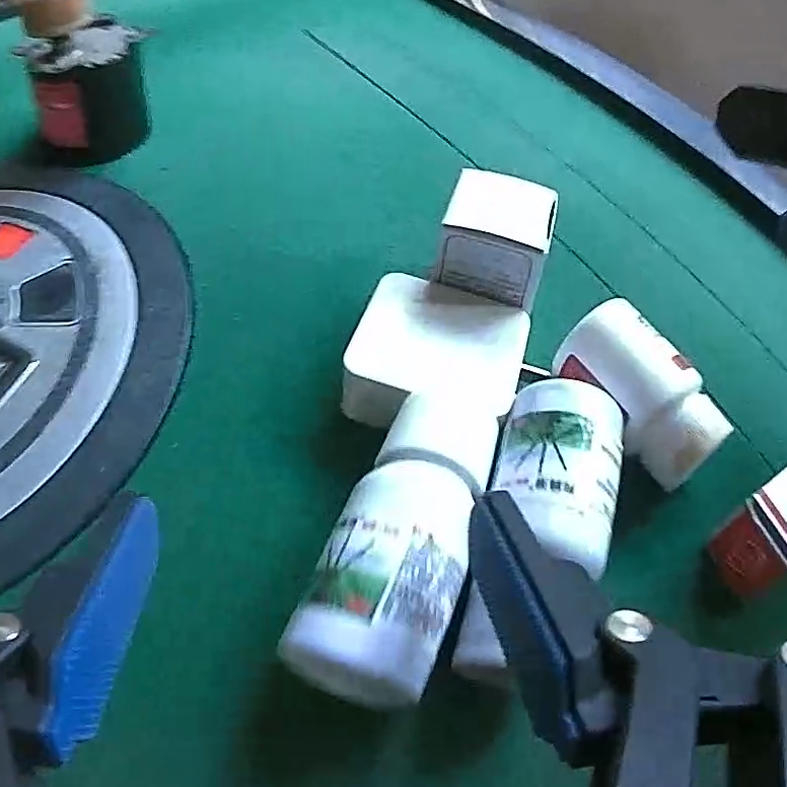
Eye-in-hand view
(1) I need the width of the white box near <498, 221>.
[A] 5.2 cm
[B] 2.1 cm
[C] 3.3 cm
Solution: [C] 3.3 cm
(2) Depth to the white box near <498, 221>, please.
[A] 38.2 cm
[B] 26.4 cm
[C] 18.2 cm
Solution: [C] 18.2 cm
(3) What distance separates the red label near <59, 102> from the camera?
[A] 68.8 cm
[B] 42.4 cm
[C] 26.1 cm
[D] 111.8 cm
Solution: [C] 26.1 cm
